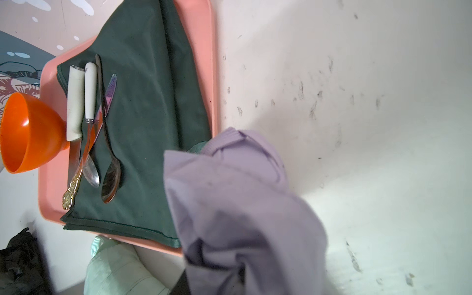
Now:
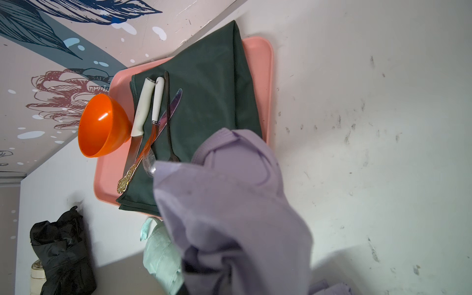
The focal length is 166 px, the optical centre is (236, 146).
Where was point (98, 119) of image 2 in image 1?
[21, 126]
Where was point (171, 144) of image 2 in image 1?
[111, 145]
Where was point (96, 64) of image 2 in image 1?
[12, 55]
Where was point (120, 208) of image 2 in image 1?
[65, 228]
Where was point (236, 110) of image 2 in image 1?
[174, 93]
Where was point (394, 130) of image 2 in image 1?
[373, 92]
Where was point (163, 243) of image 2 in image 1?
[102, 273]
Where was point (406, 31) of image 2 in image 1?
out of view
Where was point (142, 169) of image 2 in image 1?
[84, 180]
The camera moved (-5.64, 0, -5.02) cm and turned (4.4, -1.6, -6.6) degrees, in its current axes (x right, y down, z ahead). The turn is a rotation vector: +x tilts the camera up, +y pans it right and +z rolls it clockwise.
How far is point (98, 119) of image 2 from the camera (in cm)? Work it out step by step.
In image 1: (21, 126)
Lens distortion: small
Without the rotation = (21, 126) rotated by (-4.4, 1.6, 6.6) degrees = (38, 116)
Disparity in x = 38 - 98 = -60 px
Pixels from centre = 38 - 236 = -198 px
Depth = (focal length * move right - pixels from centre * move ahead) / disparity = (166 * (-5.64) - (-198) * (-5.02)) / (-60) = (-936.24 - 993.96) / (-60) = -1930.2 / (-60) = 32.2 cm
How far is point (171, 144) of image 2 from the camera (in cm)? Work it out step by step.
In image 1: (111, 145)
Lens distortion: small
Without the rotation = (111, 145) rotated by (-4.4, 1.6, 6.6) degrees = (118, 144)
Disparity in x = 118 - 171 = -53 px
Pixels from centre = 118 - 236 = -118 px
Depth = (focal length * move right - pixels from centre * move ahead) / disparity = (166 * (-5.64) - (-118) * (-5.02)) / (-53) = (-936.24 - 592.36) / (-53) = -1528.6 / (-53) = 28.8 cm
